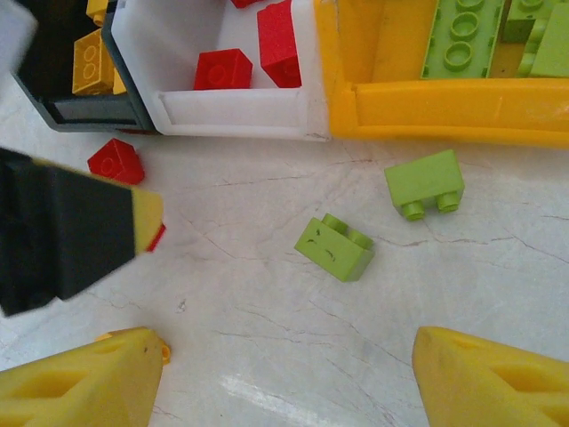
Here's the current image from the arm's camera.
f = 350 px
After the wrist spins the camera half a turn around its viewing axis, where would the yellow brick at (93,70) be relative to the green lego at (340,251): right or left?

right

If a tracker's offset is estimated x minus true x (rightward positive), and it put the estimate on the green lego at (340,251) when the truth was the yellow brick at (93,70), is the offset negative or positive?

positive

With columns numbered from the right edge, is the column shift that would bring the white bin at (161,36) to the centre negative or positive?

negative

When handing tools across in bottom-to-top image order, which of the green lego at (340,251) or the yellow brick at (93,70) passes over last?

the yellow brick

